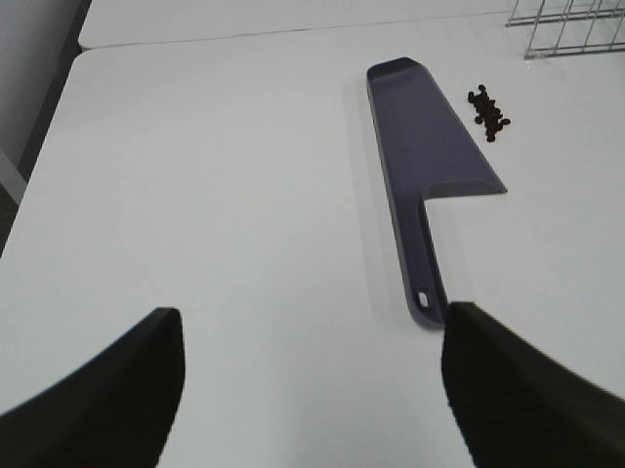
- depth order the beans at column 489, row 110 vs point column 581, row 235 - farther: the beans at column 489, row 110
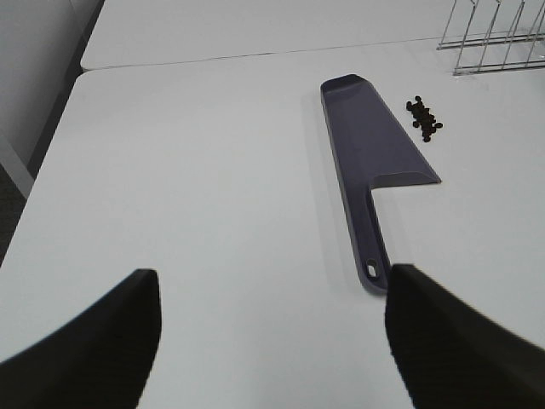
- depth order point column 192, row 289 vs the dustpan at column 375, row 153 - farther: the dustpan at column 375, row 153
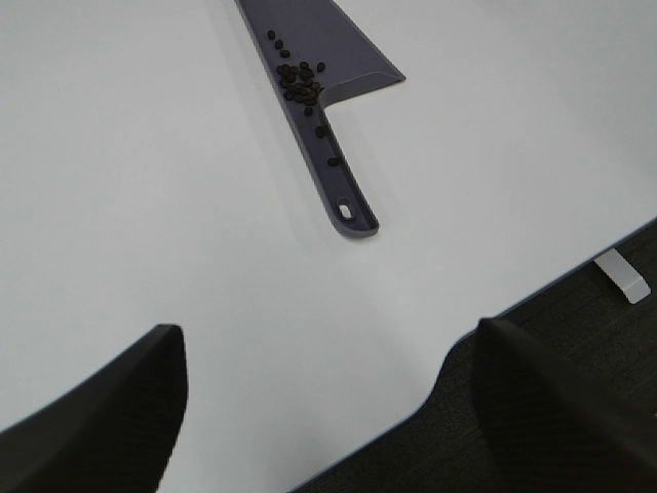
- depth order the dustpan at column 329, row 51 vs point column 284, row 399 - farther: the dustpan at column 329, row 51
